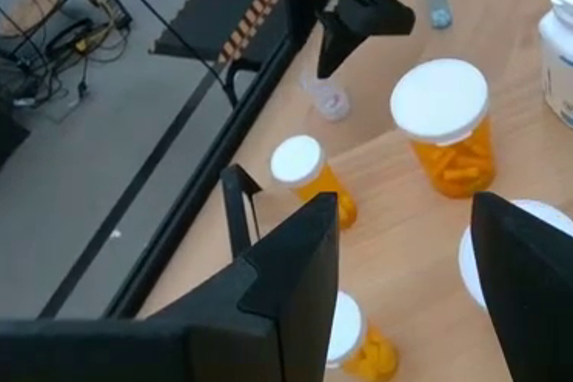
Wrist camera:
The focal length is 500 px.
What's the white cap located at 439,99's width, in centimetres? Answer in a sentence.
The span of the white cap located at 439,99 from edge to edge is 4.5 centimetres.
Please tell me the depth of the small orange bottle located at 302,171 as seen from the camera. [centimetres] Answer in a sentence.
Along the camera's viewing axis, the small orange bottle located at 302,171 is 23.6 centimetres out.
